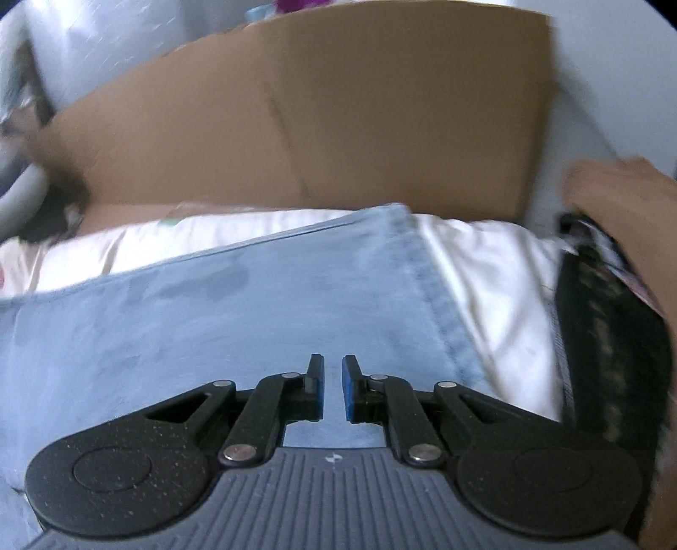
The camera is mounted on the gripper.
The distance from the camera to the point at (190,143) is 32 centimeters.
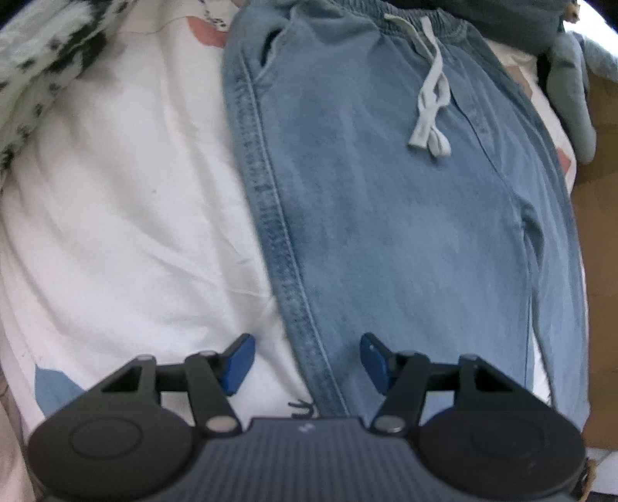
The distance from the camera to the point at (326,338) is 15 centimeters.
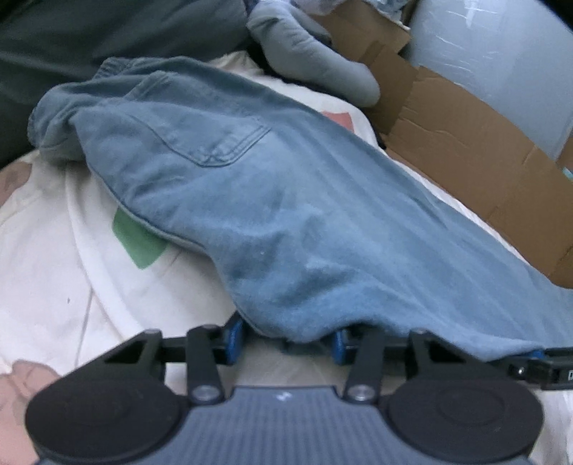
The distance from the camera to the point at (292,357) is 15 centimeters.
